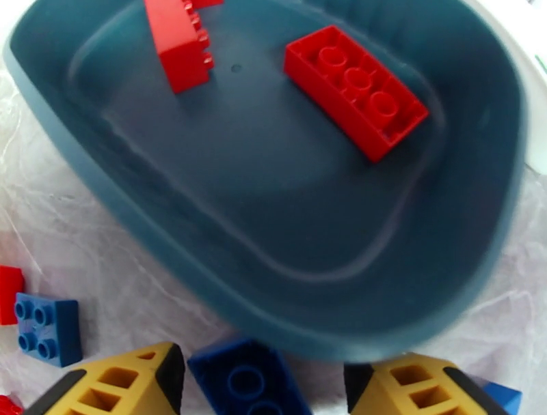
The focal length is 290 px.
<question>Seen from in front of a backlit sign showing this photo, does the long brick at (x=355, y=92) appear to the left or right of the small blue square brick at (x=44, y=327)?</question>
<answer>Right</answer>
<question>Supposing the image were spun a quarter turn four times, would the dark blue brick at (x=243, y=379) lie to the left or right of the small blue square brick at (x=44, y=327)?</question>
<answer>Right</answer>
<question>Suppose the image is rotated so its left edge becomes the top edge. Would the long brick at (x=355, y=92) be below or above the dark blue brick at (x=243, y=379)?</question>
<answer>Below</answer>
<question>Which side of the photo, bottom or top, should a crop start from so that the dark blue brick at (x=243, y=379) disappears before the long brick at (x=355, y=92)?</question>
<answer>Bottom</answer>
